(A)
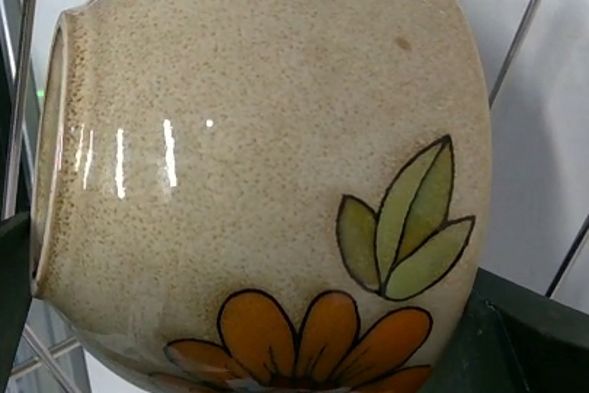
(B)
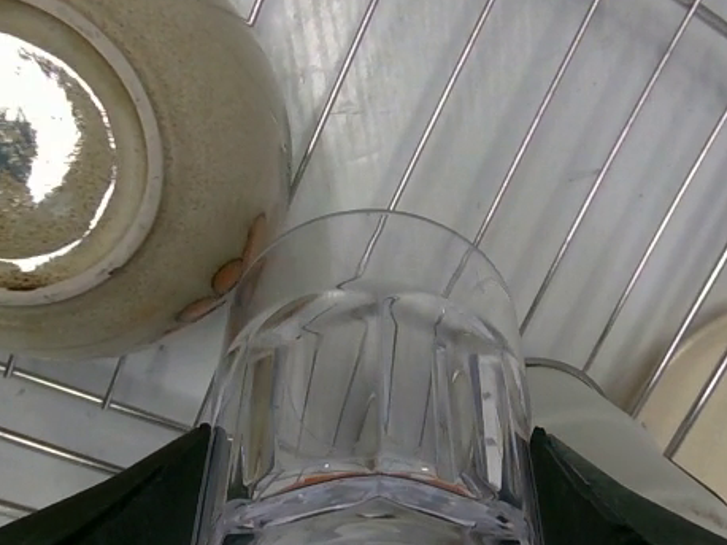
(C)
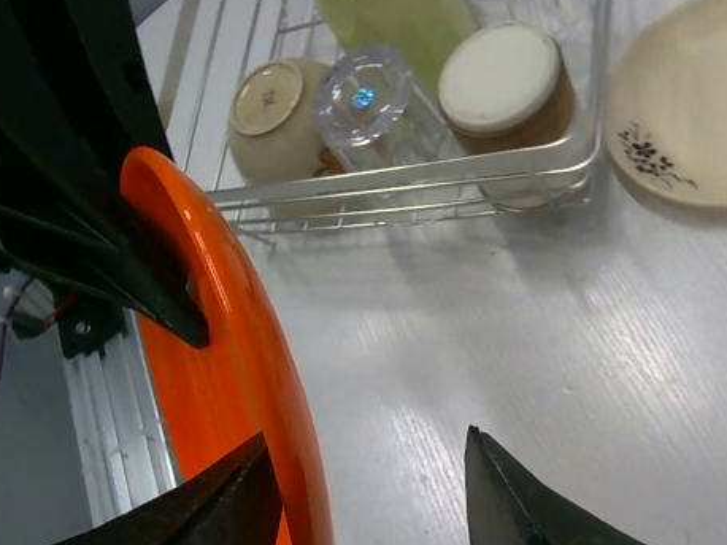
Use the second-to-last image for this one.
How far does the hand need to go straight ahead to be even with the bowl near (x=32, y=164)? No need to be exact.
24 millimeters.

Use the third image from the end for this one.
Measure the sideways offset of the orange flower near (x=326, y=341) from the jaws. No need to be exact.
Right 22 millimeters.

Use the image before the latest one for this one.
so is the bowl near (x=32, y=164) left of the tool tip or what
Yes.

